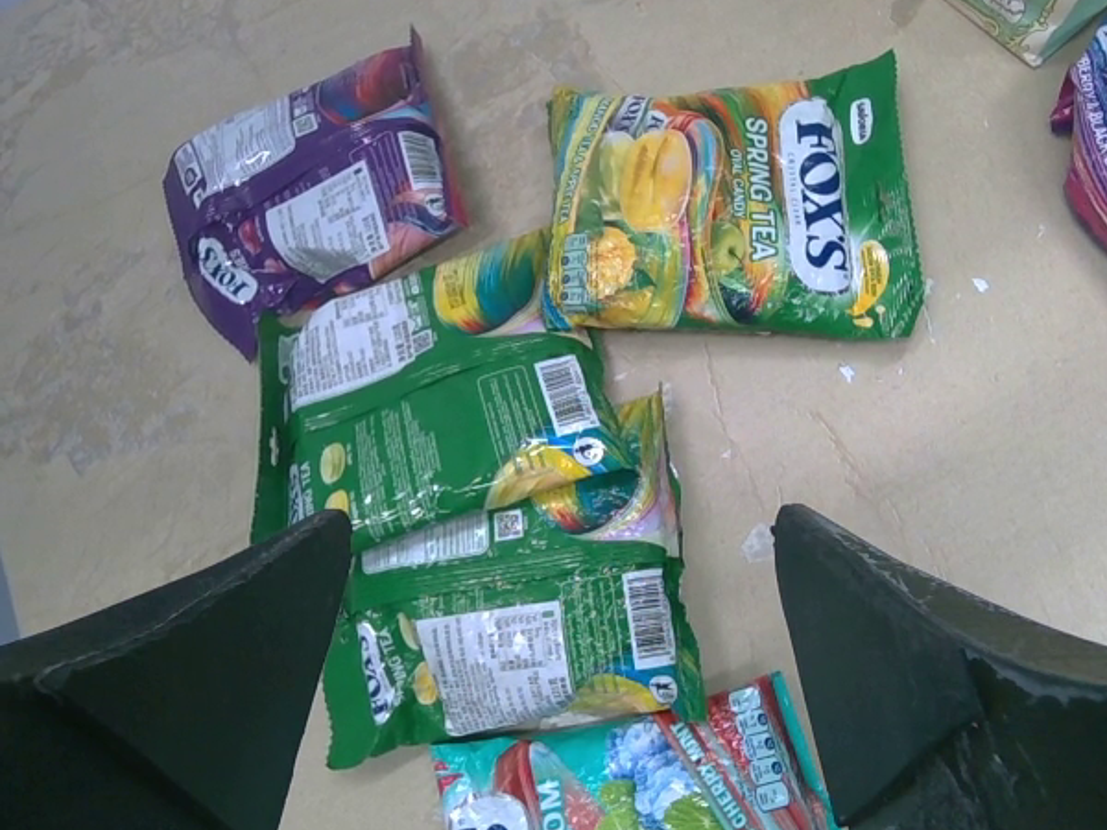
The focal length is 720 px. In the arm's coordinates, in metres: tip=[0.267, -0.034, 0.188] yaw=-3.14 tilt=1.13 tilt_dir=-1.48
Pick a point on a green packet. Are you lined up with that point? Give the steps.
Green packet: pixel (748, 207)
Spot straight below the gripper: (641, 567)
Gap right in the image ≈ 0.049 m
Gap up in the image ≈ 0.152 m
Image right, in the arm's axes = (cos(yaw), sin(yaw)) = (cos(-3.14), sin(-3.14)) = (-1.000, -0.002)
Image up, in the arm's axes = (-sin(yaw), cos(yaw)) = (0.002, -1.000)
Move = gap right · image right + gap up · image up = 0.049 · (-1.000, -0.002) + 0.152 · (0.002, -1.000) = (-0.049, -0.152) m
Goal = tip + move = (0.267, -0.034) + (-0.049, -0.152) = (0.218, -0.186) m
Distance to move = √((-0.049)² + (-0.152)²) = 0.160 m
Lined up (within 0.02 m)? 0.160 ≥ 0.02, so no
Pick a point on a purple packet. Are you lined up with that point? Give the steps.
Purple packet: pixel (314, 192)
Spot straight below the gripper: (641, 567)
Gap right in the image ≈ -0.158 m
Gap up in the image ≈ 0.180 m
Image right, in the arm's axes = (cos(yaw), sin(yaw)) = (cos(-3.14), sin(-3.14)) = (-1.000, -0.002)
Image up, in the arm's axes = (-sin(yaw), cos(yaw)) = (0.002, -1.000)
Move = gap right · image right + gap up · image up = -0.158 · (-1.000, -0.002) + 0.180 · (0.002, -1.000) = (0.158, -0.180) m
Goal = tip + move = (0.267, -0.034) + (0.158, -0.180) = (0.425, -0.214) m
Distance to move = √(0.158² + (-0.180)²) = 0.240 m
Lined up (within 0.02 m)? 0.240 ≥ 0.02, so no
